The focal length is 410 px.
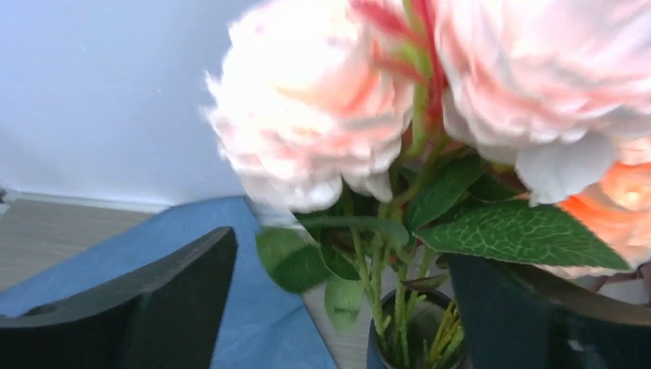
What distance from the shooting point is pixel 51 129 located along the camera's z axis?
23.74 inches

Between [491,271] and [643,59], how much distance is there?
0.059 metres

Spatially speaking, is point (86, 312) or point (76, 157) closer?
point (86, 312)

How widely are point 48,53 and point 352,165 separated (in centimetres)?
52.2

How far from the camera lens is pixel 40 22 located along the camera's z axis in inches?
17.75

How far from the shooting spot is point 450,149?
0.120 meters

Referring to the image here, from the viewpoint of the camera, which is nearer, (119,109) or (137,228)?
(119,109)

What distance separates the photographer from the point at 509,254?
0.105 m

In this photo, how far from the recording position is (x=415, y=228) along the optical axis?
12.9cm

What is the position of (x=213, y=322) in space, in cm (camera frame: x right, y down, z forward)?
(-3.4, 4.3, 12.6)

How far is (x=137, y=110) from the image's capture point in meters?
0.529

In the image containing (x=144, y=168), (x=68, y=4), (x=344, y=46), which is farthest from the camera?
(x=144, y=168)

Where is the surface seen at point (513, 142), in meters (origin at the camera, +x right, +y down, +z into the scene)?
(0.044, -0.010, 0.093)

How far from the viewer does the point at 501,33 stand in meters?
0.083

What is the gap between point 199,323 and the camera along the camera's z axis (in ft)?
0.379

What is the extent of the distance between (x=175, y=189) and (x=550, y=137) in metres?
0.638

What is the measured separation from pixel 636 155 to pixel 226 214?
0.568 metres

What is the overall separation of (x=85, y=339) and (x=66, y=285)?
0.643 m

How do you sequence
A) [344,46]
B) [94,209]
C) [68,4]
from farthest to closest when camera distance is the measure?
1. [94,209]
2. [68,4]
3. [344,46]

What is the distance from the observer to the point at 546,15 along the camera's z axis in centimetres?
7.9

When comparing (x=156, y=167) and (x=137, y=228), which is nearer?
(x=156, y=167)

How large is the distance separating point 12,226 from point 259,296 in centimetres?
48.5

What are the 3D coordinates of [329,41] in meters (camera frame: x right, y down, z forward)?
(0.001, -0.034, 0.098)
